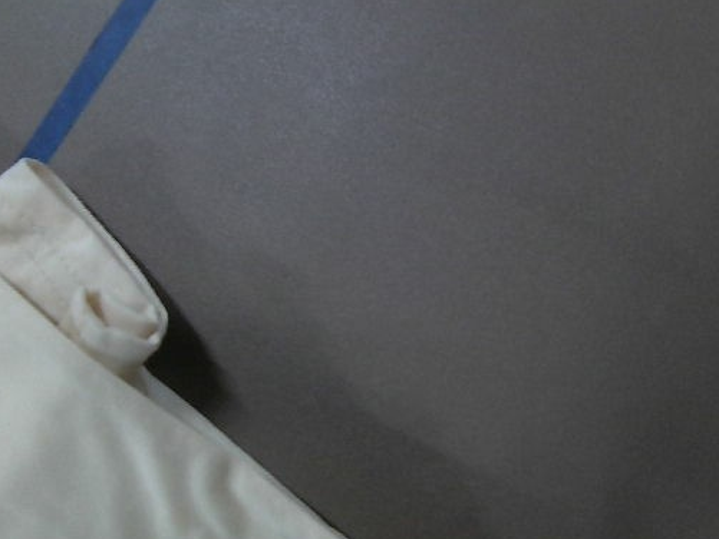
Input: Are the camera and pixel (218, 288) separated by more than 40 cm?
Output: No
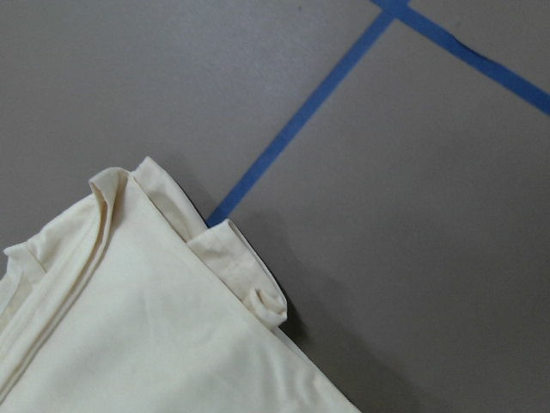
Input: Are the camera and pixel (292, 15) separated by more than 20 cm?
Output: Yes
